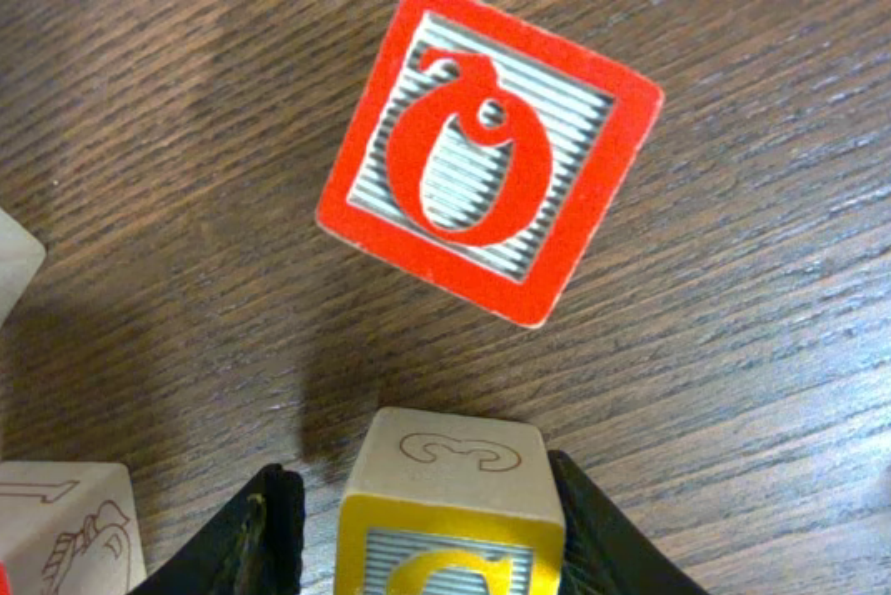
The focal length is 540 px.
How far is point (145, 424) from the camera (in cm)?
10.8
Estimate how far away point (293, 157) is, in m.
0.094
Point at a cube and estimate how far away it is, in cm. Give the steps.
Location: (453, 525)
Edge pixels: (342, 504), (560, 504)
Size in the image = 560 - 342 = 218 px
True size ~ 2.9 cm
Depth = focal length * true size / size in the image = 540 * 2.9 / 218 = 7.2 cm
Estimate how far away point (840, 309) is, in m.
0.086
